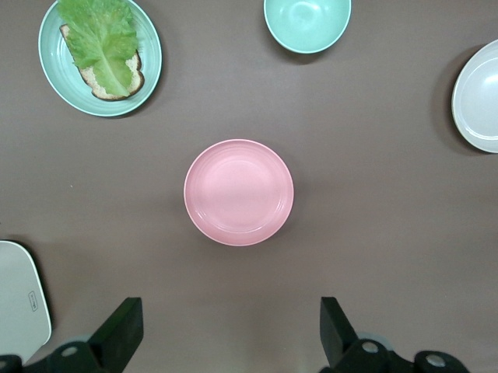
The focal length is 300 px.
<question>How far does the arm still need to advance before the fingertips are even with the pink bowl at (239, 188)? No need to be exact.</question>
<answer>Approx. 41 cm.</answer>
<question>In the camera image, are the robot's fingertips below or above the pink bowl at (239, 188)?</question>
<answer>Below.</answer>
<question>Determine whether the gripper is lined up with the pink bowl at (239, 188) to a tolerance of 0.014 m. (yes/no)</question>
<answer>No.</answer>
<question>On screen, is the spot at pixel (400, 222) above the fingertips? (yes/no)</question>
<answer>Yes.</answer>
